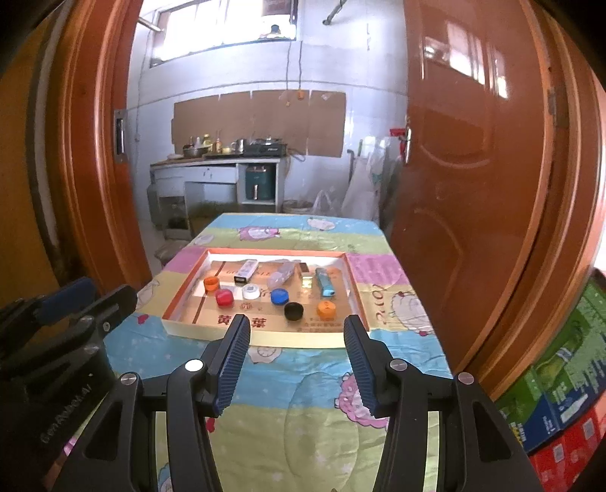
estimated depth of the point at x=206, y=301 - 0.37 metres
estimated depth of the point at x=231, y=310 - 0.36 metres
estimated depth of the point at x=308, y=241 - 0.60 metres
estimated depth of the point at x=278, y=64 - 1.63 metres
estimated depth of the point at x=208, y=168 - 1.68 metres
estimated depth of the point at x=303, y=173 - 2.12 metres
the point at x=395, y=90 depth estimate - 1.66 metres
